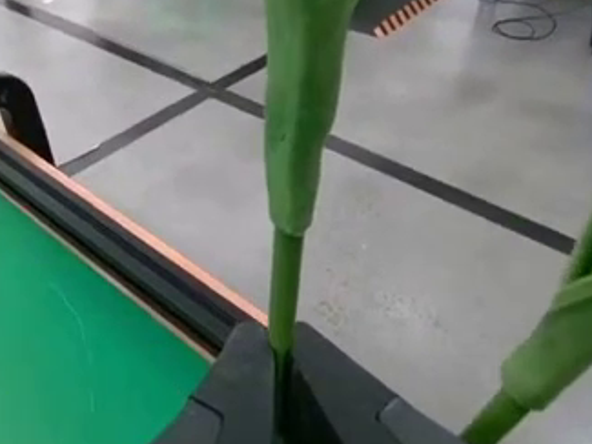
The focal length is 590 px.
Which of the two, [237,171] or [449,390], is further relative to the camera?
[237,171]

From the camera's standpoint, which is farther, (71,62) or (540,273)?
(71,62)

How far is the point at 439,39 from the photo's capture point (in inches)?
94.35

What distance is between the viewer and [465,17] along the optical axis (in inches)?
99.60

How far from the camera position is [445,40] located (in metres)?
2.384

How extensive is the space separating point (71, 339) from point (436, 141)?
5.650 ft

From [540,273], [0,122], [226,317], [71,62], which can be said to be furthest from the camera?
[71,62]

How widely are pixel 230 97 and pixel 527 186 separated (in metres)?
0.974

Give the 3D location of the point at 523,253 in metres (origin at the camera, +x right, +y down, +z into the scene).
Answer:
(0.551, 0.081, 1.541)

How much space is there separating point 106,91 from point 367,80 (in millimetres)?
927

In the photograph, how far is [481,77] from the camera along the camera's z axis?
217.9 cm

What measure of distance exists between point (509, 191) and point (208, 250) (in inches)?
33.25

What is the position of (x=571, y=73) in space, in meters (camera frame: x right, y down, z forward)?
(0.930, -0.507, 2.204)

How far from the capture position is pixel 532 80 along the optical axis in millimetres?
2171

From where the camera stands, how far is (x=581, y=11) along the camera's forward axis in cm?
256.9

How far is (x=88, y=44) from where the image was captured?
7.693 feet

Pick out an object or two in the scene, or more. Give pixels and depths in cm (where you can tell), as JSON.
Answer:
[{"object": "thin green stem", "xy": [277, 301]}, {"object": "long leaf", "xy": [305, 55], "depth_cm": 8.5}]

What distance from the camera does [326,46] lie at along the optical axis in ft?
0.278
